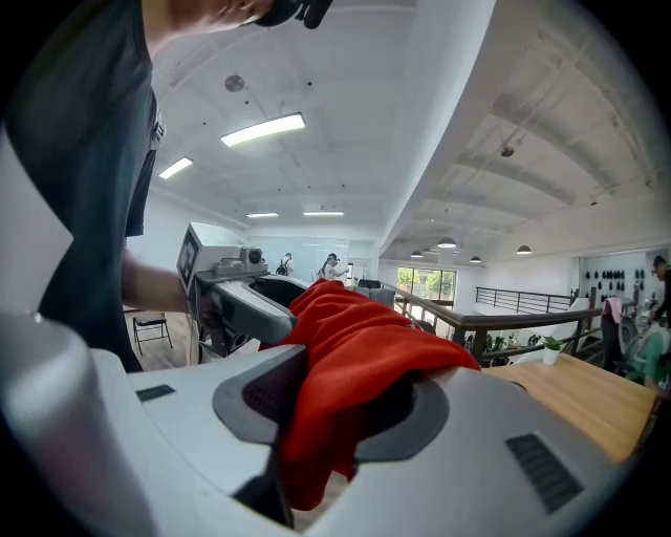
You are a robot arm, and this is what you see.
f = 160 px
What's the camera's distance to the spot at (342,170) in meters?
about 3.71 meters
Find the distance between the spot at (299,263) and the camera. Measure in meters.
about 5.61 meters
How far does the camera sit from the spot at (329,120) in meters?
about 2.24 meters
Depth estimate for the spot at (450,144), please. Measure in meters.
about 0.81 meters
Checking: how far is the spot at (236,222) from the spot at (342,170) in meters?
about 4.70 meters
